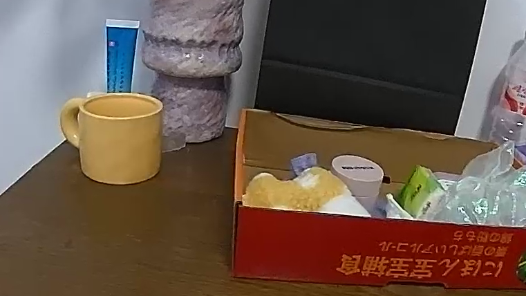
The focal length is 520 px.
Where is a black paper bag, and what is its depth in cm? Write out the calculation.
Pixel: (375, 9)
Opposite edges: (271, 2), (477, 38)
Span in pixels = sqrt((477 - 271)^2 + (38 - 2)^2) = 209 px
Real span ≈ 25.2 cm
Depth = focal length * real span / span in pixels = 520 * 25.2 / 209 = 62.7 cm
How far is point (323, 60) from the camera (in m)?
0.61
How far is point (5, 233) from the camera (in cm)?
42.1
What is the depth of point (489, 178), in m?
0.51
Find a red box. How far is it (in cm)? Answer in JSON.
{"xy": [303, 246], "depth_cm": 41.5}
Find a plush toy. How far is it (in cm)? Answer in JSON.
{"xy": [318, 190], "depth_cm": 47.4}
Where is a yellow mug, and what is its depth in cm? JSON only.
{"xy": [114, 131], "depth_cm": 51.4}
